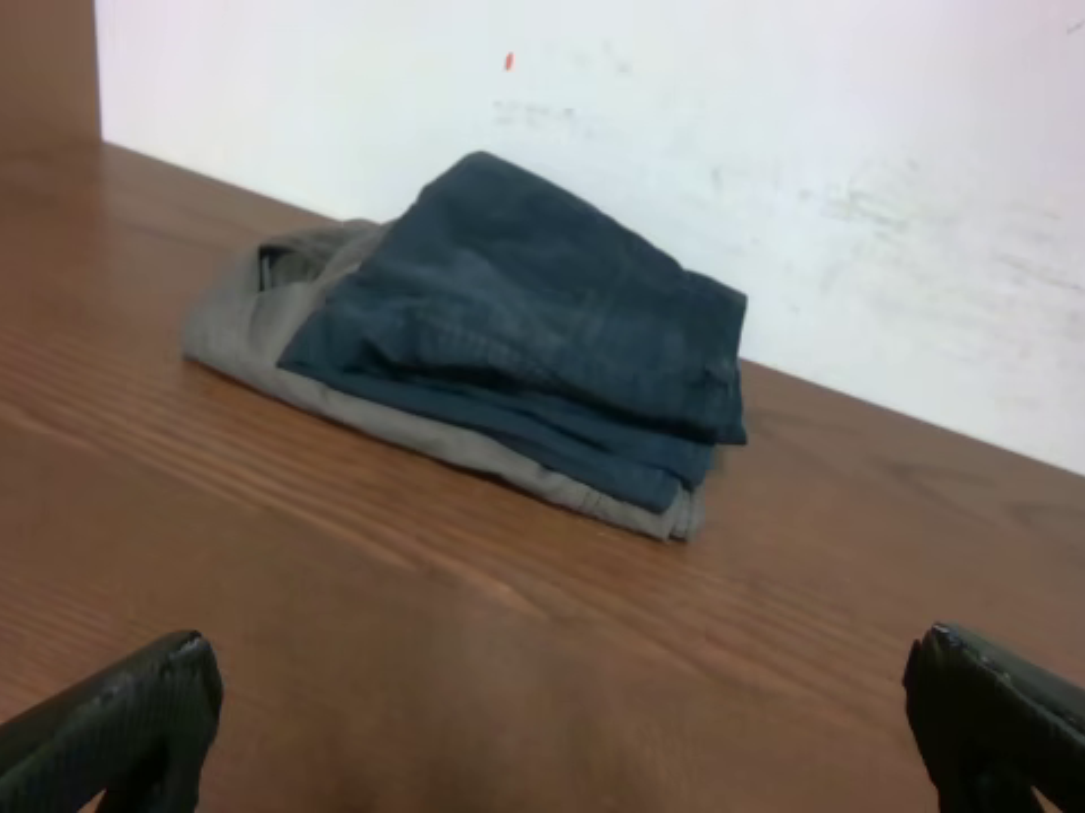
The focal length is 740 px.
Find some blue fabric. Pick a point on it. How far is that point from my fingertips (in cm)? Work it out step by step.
Where the fingertips would meet: at (558, 667), depth ≈ 9.5 cm
Blue fabric: at (518, 324), depth ≈ 39.3 cm
Forward = object depth - fingertip depth = 39.3 - 9.5 = 29.8 cm
Right of the fingertips ≈ -2.4 cm
Down from the fingertips ≈ -7.8 cm
Straight-line distance = sqrt(forward^2 + right^2 + down^2) = sqrt(29.8^2 + (-2.4)^2 + (-7.8)^2) = 30.9 cm
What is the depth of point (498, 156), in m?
0.525
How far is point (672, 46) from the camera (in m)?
0.509
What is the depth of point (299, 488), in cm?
35.1
